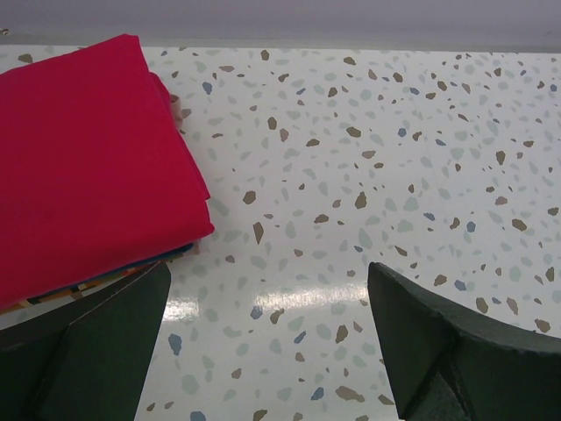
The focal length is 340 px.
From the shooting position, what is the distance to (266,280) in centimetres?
38.4

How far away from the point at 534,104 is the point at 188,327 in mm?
599

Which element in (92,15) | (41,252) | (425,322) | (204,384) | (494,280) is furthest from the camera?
(92,15)

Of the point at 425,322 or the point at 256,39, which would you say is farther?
the point at 256,39

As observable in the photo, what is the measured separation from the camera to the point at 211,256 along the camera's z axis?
1.266 feet

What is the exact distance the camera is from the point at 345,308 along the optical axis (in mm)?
384

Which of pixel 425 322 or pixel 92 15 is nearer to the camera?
pixel 425 322

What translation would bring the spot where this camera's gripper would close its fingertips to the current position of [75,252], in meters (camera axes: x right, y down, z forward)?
(-0.162, 0.007, 0.125)

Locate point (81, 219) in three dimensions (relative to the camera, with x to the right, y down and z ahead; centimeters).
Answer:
(-16.7, 0.5, 27.6)

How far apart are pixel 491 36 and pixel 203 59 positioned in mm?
480

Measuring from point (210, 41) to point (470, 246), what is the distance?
458mm

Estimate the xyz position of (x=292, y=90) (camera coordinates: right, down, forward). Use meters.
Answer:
(0.009, -0.173, 0.483)

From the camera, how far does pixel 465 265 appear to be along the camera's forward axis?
16.55 inches

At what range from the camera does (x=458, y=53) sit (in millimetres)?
551

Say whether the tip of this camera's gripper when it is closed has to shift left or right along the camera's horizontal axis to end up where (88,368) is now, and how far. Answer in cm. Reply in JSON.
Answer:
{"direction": "left", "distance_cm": 4.2}

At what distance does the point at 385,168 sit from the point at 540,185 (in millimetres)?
229

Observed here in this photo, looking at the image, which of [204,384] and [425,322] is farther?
[204,384]

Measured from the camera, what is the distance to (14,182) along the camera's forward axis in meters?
0.274

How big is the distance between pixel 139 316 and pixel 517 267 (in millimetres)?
464

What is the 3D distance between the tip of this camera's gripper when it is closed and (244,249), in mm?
249

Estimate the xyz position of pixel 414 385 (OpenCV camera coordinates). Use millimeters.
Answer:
(37, 50, 98)

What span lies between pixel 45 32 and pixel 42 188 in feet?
1.085

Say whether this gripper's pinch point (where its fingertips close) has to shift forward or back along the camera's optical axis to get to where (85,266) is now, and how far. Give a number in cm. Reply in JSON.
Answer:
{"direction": "forward", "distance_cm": 13.1}

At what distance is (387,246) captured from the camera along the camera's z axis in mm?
417

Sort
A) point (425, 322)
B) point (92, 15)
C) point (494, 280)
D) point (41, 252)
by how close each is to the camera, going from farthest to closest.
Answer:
point (92, 15) → point (494, 280) → point (41, 252) → point (425, 322)

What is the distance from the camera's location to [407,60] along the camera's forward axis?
0.532m

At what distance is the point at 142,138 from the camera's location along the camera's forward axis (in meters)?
0.306
